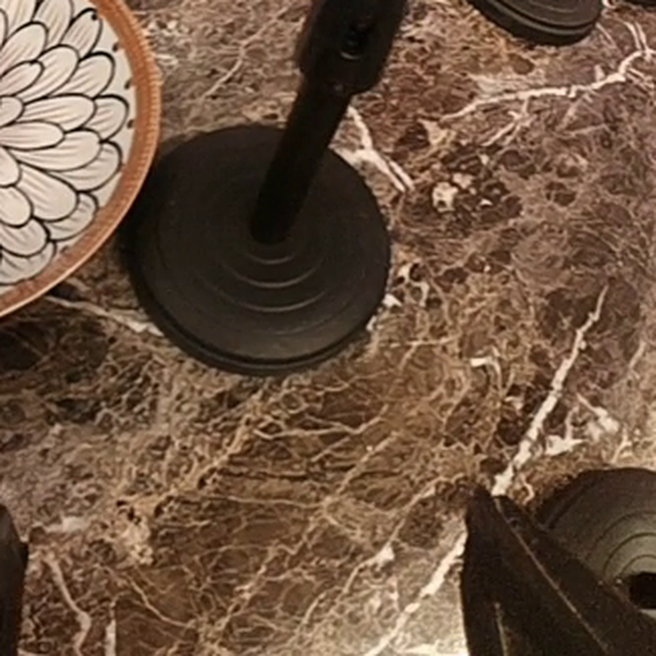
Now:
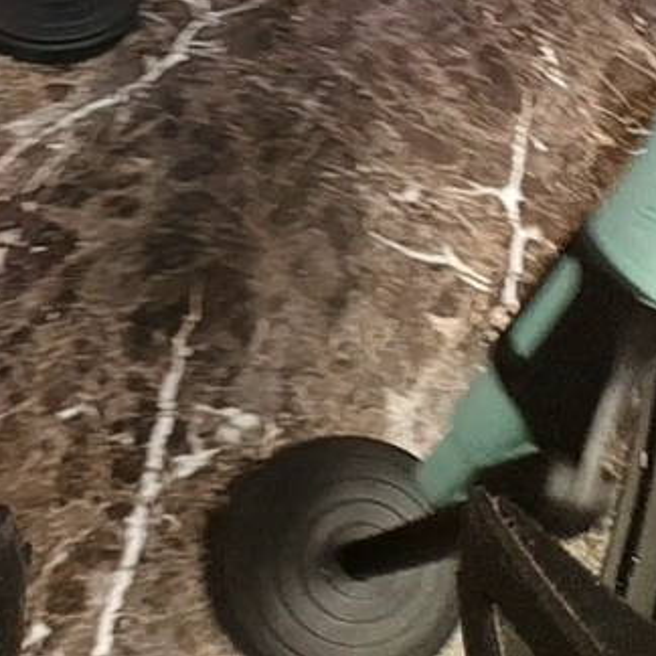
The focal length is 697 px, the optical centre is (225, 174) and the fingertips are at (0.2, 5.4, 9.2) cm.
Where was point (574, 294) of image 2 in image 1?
out of view
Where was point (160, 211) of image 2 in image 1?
[588, 211]
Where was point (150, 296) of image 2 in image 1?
[566, 284]
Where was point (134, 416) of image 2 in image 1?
[529, 385]
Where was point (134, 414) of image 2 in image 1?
[530, 383]
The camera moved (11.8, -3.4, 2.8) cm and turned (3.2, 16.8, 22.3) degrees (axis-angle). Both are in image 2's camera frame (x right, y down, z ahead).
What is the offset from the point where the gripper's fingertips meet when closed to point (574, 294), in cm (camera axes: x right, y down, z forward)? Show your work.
Match in image 1: out of view, so can't triangulate
Estimated depth ~ 14.4 cm
Right of the camera ~ 8.0 cm
Down from the camera ~ 2.7 cm
From the fingertips = (right, down, depth) - fingertips = (8.0, 2.7, 14.4) - (0.2, 5.4, 9.2) = (7.8, -2.7, 5.2) cm
Would the fingertips close on that exact spot? no
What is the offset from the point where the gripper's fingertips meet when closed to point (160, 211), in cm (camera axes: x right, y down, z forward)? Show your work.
Match in image 1: (588, 211)
Lens distortion: too large to triangulate
Estimated depth ~ 34.5 cm
Right of the camera = (x - centre x) * depth / focal length = (160 - 225) * 34.5 / 697 = -3.2 cm
Down from the camera = (y - centre y) * depth / focal length = (211 - 174) * 34.5 / 697 = 1.8 cm
From the fingertips = (right, down, depth) - fingertips = (-3.2, 1.8, 34.5) - (0.2, 5.4, 9.2) = (-3.4, -3.6, 25.3) cm
Would the fingertips close on that exact spot? no
